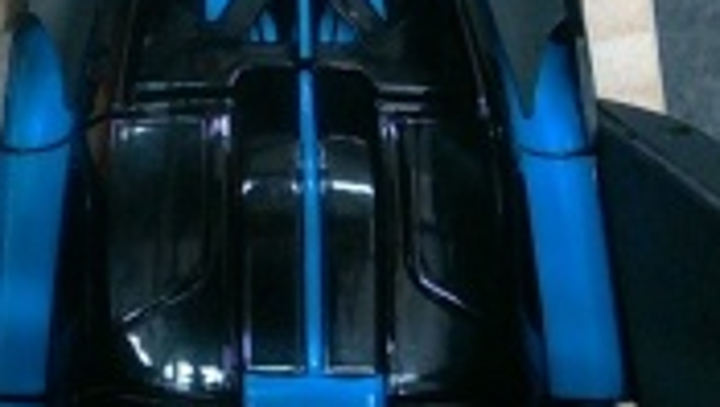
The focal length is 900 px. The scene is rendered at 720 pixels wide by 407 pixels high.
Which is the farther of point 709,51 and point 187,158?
point 709,51

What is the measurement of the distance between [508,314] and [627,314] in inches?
0.42

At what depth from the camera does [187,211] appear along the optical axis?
0.078 meters

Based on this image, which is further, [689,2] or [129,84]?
[689,2]

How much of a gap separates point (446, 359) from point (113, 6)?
0.043 meters

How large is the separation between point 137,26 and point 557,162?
0.040 m

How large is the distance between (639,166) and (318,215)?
28 mm

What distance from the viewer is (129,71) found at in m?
0.079

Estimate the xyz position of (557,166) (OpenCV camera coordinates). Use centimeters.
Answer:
(1.7, -0.4, 8.5)

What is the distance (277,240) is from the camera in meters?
0.077

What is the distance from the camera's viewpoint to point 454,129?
84 millimetres

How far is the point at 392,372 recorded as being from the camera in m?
0.079

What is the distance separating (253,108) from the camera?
79 millimetres

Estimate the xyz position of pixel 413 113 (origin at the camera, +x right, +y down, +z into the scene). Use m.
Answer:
(0.005, -0.008, 0.084)

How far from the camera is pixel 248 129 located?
0.258 ft

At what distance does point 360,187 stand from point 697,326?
0.028 m

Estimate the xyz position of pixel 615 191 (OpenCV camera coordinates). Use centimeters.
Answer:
(2.2, -0.1, 8.6)

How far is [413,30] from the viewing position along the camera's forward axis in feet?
0.280

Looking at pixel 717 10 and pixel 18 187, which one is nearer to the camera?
pixel 18 187

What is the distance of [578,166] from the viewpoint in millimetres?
86

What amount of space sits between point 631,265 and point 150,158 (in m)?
0.043
